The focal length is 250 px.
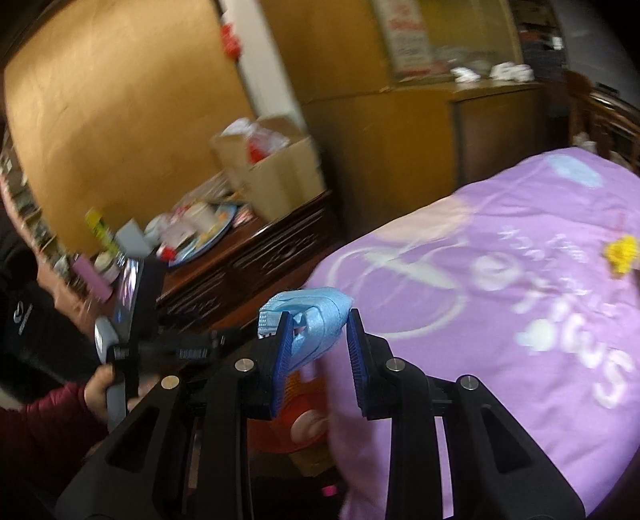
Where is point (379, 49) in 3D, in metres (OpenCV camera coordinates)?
(0.109, -0.390, 0.332)

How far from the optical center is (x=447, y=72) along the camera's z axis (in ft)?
1.508

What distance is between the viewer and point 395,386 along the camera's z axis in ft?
0.216

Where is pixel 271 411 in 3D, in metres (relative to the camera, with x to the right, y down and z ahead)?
(-0.015, 0.046, 0.061)

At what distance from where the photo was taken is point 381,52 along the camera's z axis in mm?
336

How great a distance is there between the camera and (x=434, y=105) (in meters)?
0.335

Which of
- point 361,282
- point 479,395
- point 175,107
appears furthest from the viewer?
point 175,107

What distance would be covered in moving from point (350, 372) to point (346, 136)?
0.574 m

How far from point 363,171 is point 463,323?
1.715ft

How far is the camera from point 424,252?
27.3 cm

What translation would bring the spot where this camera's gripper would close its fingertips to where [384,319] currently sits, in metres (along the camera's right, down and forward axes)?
(0.061, 0.025, 0.103)

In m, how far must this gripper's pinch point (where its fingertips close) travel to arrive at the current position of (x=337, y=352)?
0.126

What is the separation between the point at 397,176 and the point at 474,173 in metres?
0.185

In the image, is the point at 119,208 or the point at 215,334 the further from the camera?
the point at 119,208

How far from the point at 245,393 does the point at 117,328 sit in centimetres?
21.1

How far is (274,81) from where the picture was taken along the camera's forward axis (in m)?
0.680

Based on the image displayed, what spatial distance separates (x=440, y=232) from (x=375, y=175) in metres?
0.352

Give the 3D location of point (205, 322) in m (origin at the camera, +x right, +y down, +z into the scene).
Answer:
(-0.355, 0.203, 0.681)

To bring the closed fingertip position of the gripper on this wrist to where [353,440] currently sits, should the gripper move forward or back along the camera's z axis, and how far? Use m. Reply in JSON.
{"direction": "forward", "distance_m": 0.043}

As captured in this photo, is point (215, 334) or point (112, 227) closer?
point (215, 334)

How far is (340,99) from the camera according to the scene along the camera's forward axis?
51.7 centimetres

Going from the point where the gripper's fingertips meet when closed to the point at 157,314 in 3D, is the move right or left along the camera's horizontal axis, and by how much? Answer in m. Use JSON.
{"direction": "left", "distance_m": 0.159}

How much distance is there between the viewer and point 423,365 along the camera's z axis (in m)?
0.184

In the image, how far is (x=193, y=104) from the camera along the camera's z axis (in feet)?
2.406

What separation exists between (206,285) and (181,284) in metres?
0.073

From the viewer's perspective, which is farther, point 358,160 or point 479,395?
point 358,160

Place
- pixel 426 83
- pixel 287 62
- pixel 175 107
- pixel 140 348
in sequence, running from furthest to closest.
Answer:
pixel 175 107 → pixel 287 62 → pixel 426 83 → pixel 140 348
